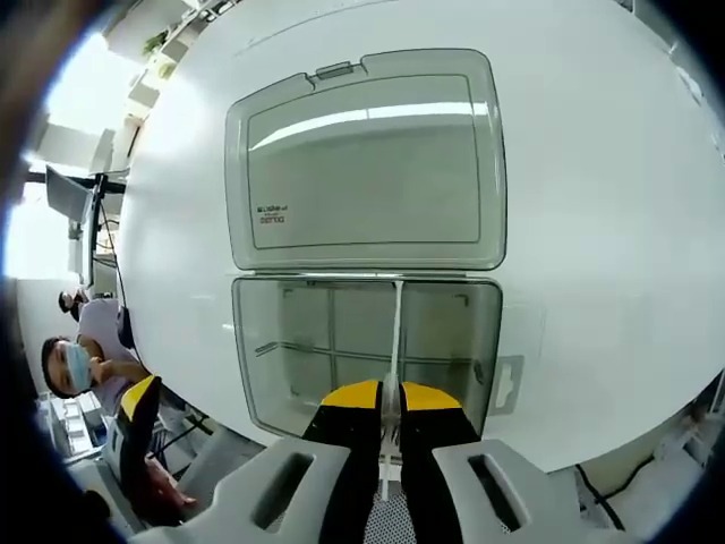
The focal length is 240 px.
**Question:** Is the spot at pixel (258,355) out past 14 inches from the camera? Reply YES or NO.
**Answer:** NO

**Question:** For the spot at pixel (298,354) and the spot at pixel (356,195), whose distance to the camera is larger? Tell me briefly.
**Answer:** That's the spot at pixel (298,354).

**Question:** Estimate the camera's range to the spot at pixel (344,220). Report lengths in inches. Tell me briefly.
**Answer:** Roughly 5.0 inches.

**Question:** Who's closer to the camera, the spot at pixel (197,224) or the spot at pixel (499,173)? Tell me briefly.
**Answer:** It looks like the spot at pixel (499,173) is nearer.

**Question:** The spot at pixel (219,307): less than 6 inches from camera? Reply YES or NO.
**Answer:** NO

